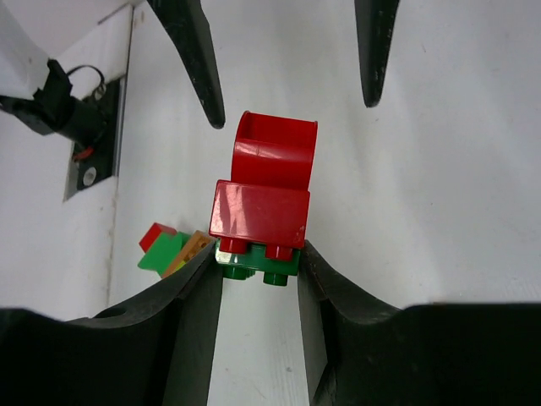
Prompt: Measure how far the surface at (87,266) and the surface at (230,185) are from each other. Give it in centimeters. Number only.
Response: 42.6

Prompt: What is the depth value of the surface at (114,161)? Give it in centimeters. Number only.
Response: 50.1

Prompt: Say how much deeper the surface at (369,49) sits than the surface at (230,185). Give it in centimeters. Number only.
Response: 2.6

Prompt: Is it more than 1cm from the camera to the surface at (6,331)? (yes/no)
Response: Yes.

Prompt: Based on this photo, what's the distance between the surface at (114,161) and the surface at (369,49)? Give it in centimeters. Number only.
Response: 45.6

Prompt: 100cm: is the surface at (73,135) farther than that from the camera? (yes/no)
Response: No.

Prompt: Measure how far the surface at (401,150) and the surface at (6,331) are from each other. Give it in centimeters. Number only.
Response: 30.2

